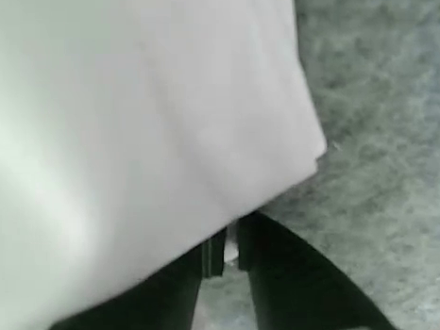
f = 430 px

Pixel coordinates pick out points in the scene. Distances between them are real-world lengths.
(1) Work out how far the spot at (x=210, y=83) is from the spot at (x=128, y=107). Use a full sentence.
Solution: Measured point to point, the spot at (x=210, y=83) and the spot at (x=128, y=107) are 1.7 cm apart.
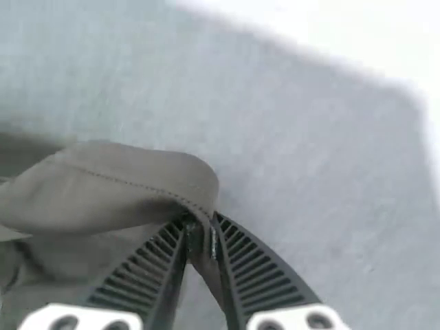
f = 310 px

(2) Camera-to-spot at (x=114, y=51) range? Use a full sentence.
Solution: The z-distance from the camera to the spot at (x=114, y=51) is 37.2 cm.
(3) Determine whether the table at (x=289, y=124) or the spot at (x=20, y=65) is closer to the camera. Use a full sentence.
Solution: Checking the table at (x=289, y=124) against the spot at (x=20, y=65), the one with less depth is the spot at (x=20, y=65).
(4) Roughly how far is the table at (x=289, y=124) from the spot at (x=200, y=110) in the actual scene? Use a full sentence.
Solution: The straight-line distance between the table at (x=289, y=124) and the spot at (x=200, y=110) is 12.7 cm.
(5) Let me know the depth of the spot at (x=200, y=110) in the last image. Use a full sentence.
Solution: The distance between the lens and the spot at (x=200, y=110) in the last image is 38.3 cm.
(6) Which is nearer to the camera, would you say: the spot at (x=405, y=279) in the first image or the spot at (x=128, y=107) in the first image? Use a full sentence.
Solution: Out of the spot at (x=405, y=279) in the first image and the spot at (x=128, y=107) in the first image, closest to the camera is the spot at (x=128, y=107) in the first image.
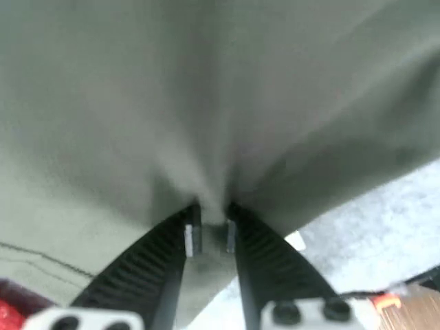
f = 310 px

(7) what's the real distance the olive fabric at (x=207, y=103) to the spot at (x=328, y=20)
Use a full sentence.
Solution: A string stretched from the olive fabric at (x=207, y=103) to the spot at (x=328, y=20) would measure 4.0 cm.
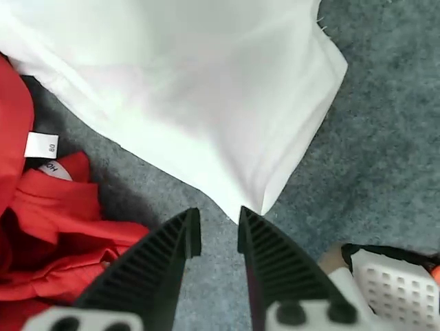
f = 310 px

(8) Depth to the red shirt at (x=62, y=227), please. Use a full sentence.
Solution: From the viewpoint of this photo, the red shirt at (x=62, y=227) is 17.9 cm away.
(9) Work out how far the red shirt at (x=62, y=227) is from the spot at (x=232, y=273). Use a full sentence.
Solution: The red shirt at (x=62, y=227) and the spot at (x=232, y=273) sit about 11.9 cm from each other.
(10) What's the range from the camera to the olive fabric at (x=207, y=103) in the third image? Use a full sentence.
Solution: The olive fabric at (x=207, y=103) in the third image has a depth from the camera of 9.5 cm.
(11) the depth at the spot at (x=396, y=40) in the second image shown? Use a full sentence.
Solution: The spot at (x=396, y=40) in the second image shown sits 46.1 cm from the camera.
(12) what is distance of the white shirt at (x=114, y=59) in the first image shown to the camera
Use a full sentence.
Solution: From the lens, the white shirt at (x=114, y=59) in the first image shown is about 7.8 cm away.
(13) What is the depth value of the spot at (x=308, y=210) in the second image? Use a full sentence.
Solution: The scene depth at the spot at (x=308, y=210) in the second image is 37.7 cm.
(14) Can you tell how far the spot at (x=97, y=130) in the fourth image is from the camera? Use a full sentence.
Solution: Along the camera's viewing axis, the spot at (x=97, y=130) in the fourth image is 19.8 cm out.
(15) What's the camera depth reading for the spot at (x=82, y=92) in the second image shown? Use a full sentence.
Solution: In camera coordinates, the spot at (x=82, y=92) in the second image shown has a depth of 33.6 cm.
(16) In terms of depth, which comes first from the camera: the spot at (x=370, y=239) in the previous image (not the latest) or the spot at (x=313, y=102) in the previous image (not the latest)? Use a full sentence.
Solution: Checking the spot at (x=370, y=239) in the previous image (not the latest) against the spot at (x=313, y=102) in the previous image (not the latest), the one with less depth is the spot at (x=313, y=102) in the previous image (not the latest).
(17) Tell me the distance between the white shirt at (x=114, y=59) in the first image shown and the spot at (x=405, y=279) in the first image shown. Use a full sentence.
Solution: The 3D distance between the white shirt at (x=114, y=59) in the first image shown and the spot at (x=405, y=279) in the first image shown comes to 13.0 cm.
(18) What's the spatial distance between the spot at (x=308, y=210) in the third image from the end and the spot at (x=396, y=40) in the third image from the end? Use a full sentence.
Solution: Between the spot at (x=308, y=210) in the third image from the end and the spot at (x=396, y=40) in the third image from the end, the distance is 29.7 cm.
